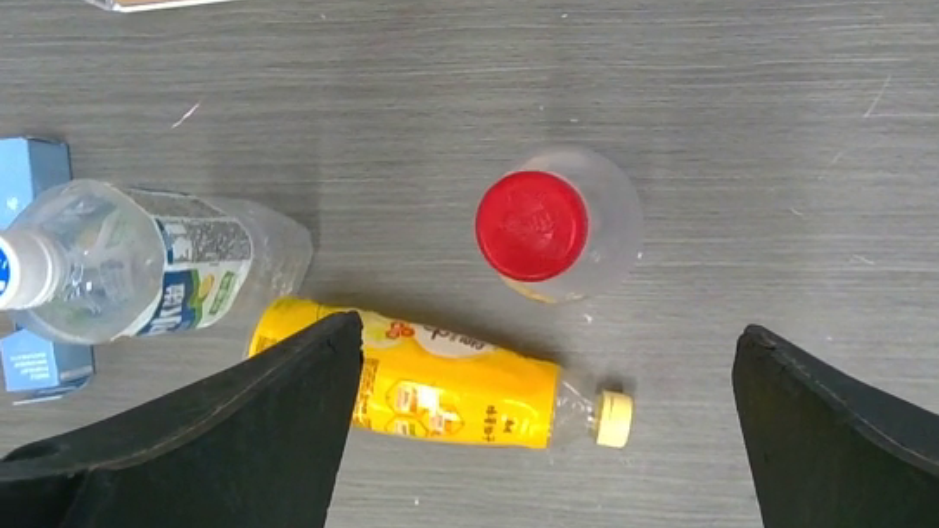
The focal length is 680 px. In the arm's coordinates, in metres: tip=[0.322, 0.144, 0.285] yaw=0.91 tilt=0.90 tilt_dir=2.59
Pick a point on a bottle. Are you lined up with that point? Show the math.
Bottle: pixel (106, 262)
Spot straight below the gripper: (612, 290)
Error right in the picture ≈ -0.195 m
Error up in the picture ≈ 0.015 m
Picture right, in the arm's axes = (cos(yaw), sin(yaw)) = (cos(0.91), sin(0.91)) = (0.614, 0.790)
Picture up, in the arm's axes = (-sin(yaw), cos(yaw)) = (-0.790, 0.614)
Move = error right × picture right + error up × picture up = -0.195 × (0.614, 0.790) + 0.015 × (-0.790, 0.614) = (-0.132, -0.145) m
Target = tip + move = (0.322, 0.144) + (-0.132, -0.145) = (0.190, -0.001) m
Distance to move = √((-0.132)² + (-0.145)²) = 0.196 m
Lined up (within 0.02 m)? 0.196 ≥ 0.02, so no
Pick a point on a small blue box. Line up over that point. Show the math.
Small blue box: pixel (44, 371)
Spot straight below the gripper: (612, 290)
Error right in the picture ≈ -0.357 m
Error up in the picture ≈ -0.054 m
Picture right, in the arm's axes = (cos(yaw), sin(yaw)) = (cos(0.91), sin(0.91)) = (0.614, 0.790)
Picture up, in the arm's axes = (-sin(yaw), cos(yaw)) = (-0.790, 0.614)
Move = error right × picture right + error up × picture up = -0.357 × (0.614, 0.790) + (-0.054) × (-0.790, 0.614) = (-0.177, -0.315) m
Target = tip + move = (0.322, 0.144) + (-0.177, -0.315) = (0.145, -0.171) m
Distance to move = √((-0.177)² + (-0.315)²) = 0.361 m
Lined up to begin with (within 0.02 m)? 0.361 ≥ 0.02, so no
